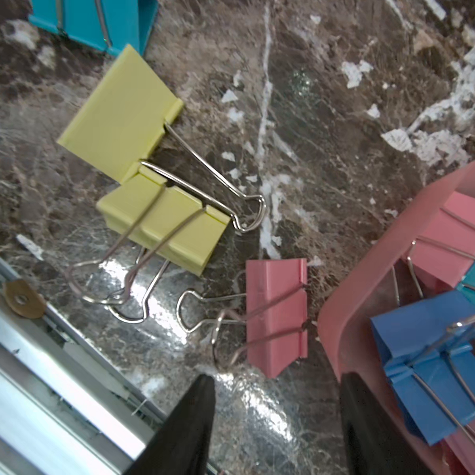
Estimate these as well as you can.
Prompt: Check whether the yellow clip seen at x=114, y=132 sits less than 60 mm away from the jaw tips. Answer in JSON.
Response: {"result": false}

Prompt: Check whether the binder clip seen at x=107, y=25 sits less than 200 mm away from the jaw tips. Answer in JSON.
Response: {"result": true}

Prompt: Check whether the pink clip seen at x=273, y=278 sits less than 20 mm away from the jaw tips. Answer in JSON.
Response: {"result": false}

